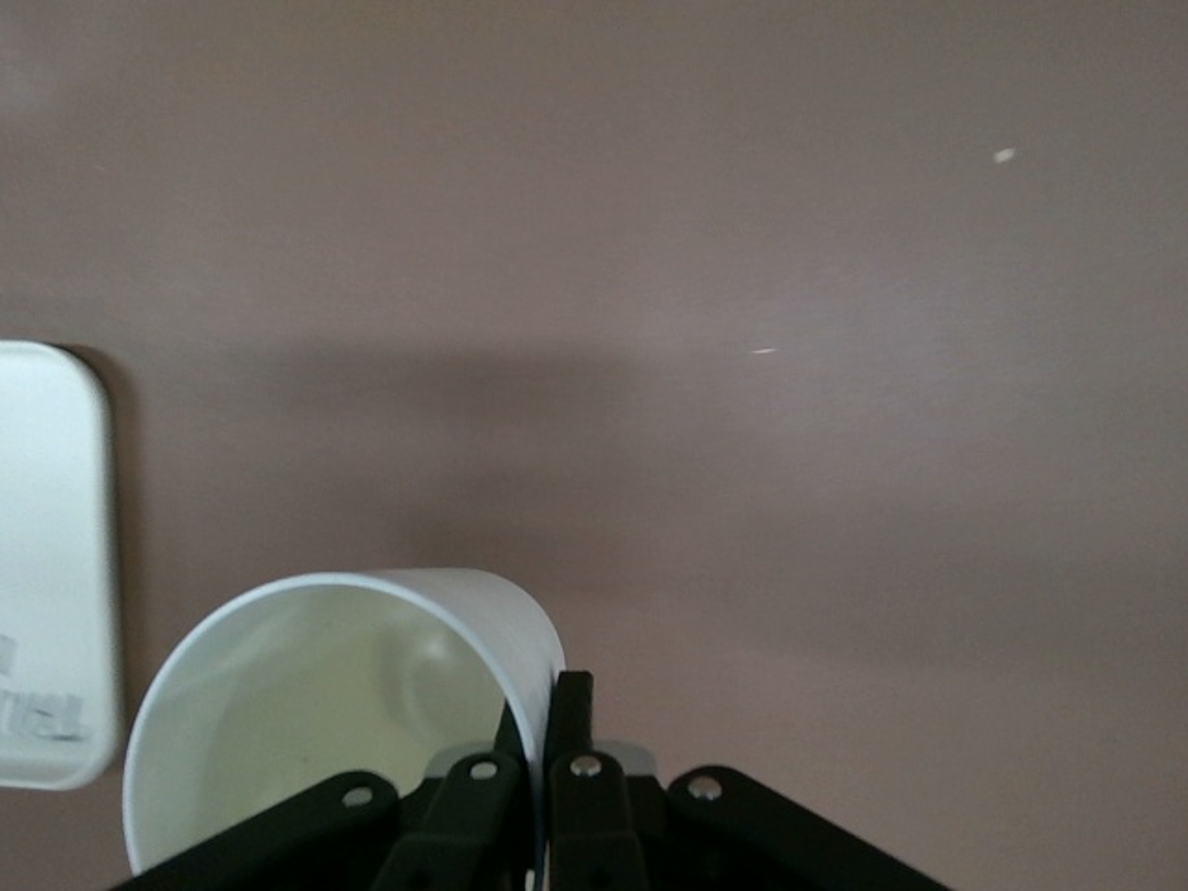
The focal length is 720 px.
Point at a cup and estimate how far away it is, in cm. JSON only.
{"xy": [323, 676], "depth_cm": 18.3}
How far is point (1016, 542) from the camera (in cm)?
31.3
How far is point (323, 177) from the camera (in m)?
0.32
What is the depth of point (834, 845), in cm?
9.6
